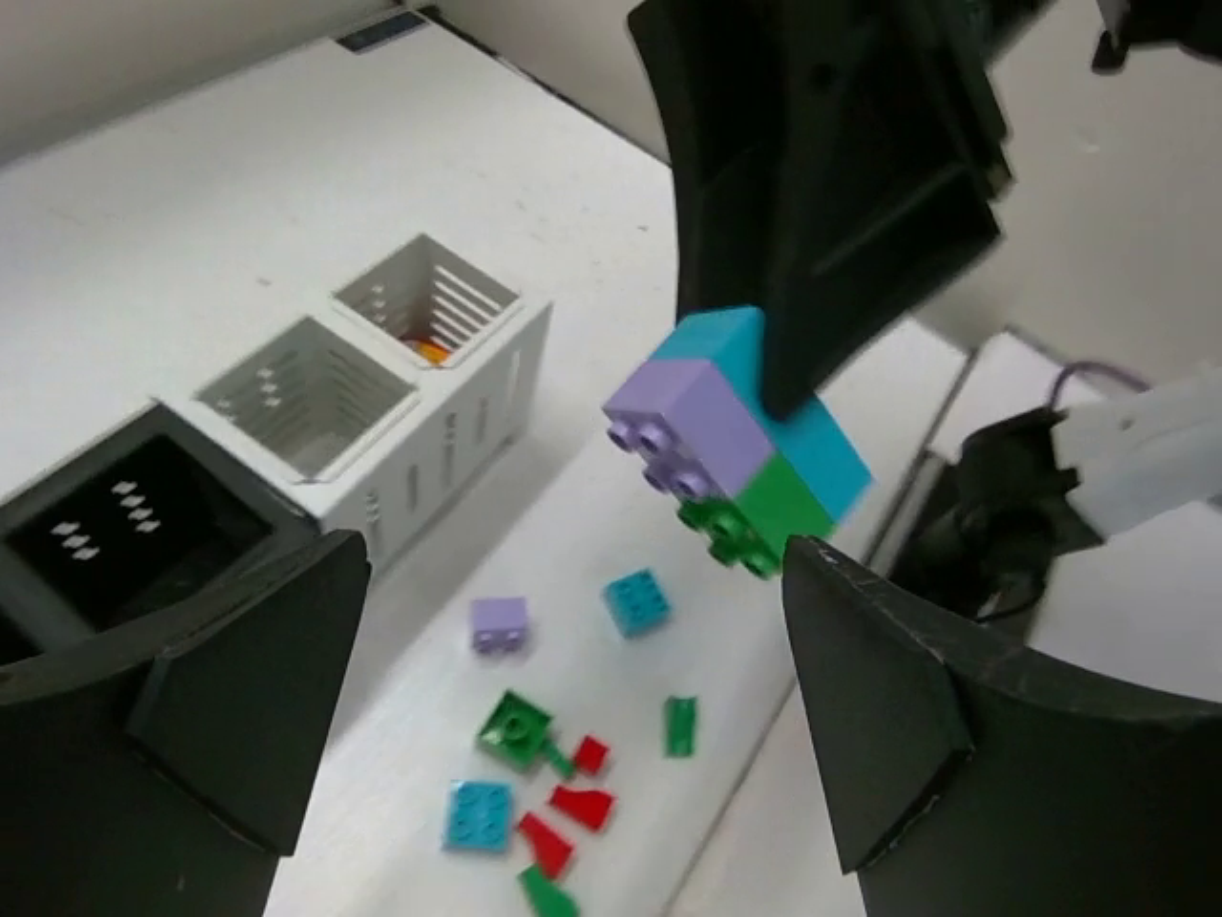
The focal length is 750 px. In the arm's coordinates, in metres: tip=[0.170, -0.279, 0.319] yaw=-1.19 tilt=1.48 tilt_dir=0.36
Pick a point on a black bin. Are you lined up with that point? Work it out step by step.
Black bin: at (115, 518)
Spot straight below the gripper: (455, 808)
Gap right in the picture ≈ -0.177 m
Gap up in the picture ≈ 0.106 m
Picture right, in the arm's axes = (cos(yaw), sin(yaw)) = (cos(-1.19), sin(-1.19)) = (0.372, -0.928)
Picture up, in the arm's axes = (-sin(yaw), cos(yaw)) = (0.928, 0.372)
Move = gap right · picture right + gap up · picture up = -0.177 · (0.372, -0.928) + 0.106 · (0.928, 0.372) = (0.033, 0.204) m
New position = tip + move = (0.170, -0.279) + (0.033, 0.204) = (0.203, -0.075) m
Distance to move = √(0.033² + 0.204²) = 0.207 m
Lined up (within 0.02 m)? 0.207 ≥ 0.02, so no
